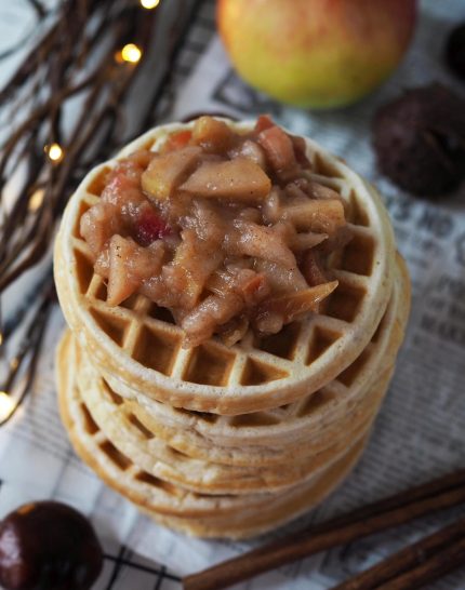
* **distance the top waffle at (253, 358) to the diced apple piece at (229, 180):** 0.05 m
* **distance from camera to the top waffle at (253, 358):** 0.35 m
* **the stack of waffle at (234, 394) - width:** 0.11 m
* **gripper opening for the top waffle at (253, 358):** 0.10 m
